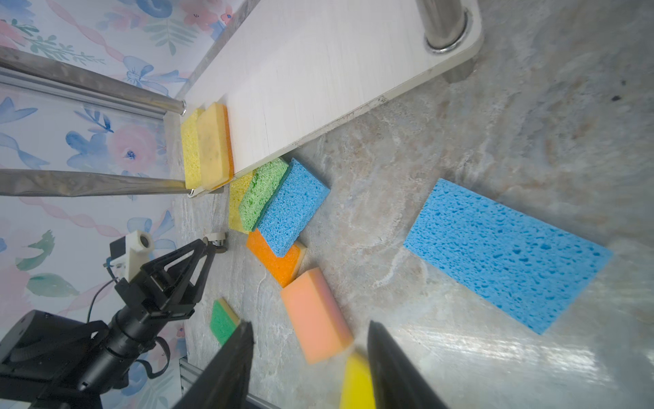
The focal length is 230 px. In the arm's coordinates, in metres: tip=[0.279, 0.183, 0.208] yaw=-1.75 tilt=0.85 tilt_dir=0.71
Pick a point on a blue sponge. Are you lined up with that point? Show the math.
Blue sponge: pixel (521, 261)
Spot straight below the gripper: (306, 335)
Error right in the image ≈ 0.072 m
Error up in the image ≈ 0.010 m
Image right, in the arm's axes = (cos(yaw), sin(yaw)) = (cos(-1.75), sin(-1.75)) = (-0.178, -0.984)
Image up, in the arm's axes = (-sin(yaw), cos(yaw)) = (0.984, -0.178)
Move = error right × image right + error up × image up = 0.072 × (-0.178, -0.984) + 0.010 × (0.984, -0.178) = (-0.003, -0.073) m
Goal = tip + move = (0.279, 0.183) + (-0.003, -0.073) = (0.276, 0.110) m
Distance to move = √((-0.003)² + (-0.073)²) = 0.073 m
Lined up (within 0.02 m)? 0.073 ≥ 0.02, so no
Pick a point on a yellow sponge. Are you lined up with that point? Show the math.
Yellow sponge: pixel (189, 130)
Spot straight below the gripper: (306, 335)
Error right in the image ≈ -0.379 m
Error up in the image ≈ 0.189 m
Image right, in the arm's axes = (cos(yaw), sin(yaw)) = (cos(-1.75), sin(-1.75)) = (-0.178, -0.984)
Image up, in the arm's axes = (-sin(yaw), cos(yaw)) = (0.984, -0.178)
Move = error right × image right + error up × image up = -0.379 × (-0.178, -0.984) + 0.189 × (0.984, -0.178) = (0.253, 0.339) m
Goal = tip + move = (0.279, 0.183) + (0.253, 0.339) = (0.532, 0.522) m
Distance to move = √(0.253² + 0.339²) = 0.423 m
Lined up (within 0.02 m)? 0.423 ≥ 0.02, so no
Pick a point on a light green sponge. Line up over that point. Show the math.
Light green sponge: pixel (269, 176)
Spot straight below the gripper: (306, 335)
Error right in the image ≈ -0.203 m
Error up in the image ≈ 0.096 m
Image right, in the arm's axes = (cos(yaw), sin(yaw)) = (cos(-1.75), sin(-1.75)) = (-0.178, -0.984)
Image up, in the arm's axes = (-sin(yaw), cos(yaw)) = (0.984, -0.178)
Move = error right × image right + error up × image up = -0.203 × (-0.178, -0.984) + 0.096 × (0.984, -0.178) = (0.131, 0.183) m
Goal = tip + move = (0.279, 0.183) + (0.131, 0.183) = (0.410, 0.366) m
Distance to move = √(0.131² + 0.183²) = 0.225 m
Lined up to begin with (within 0.02 m)? 0.225 ≥ 0.02, so no
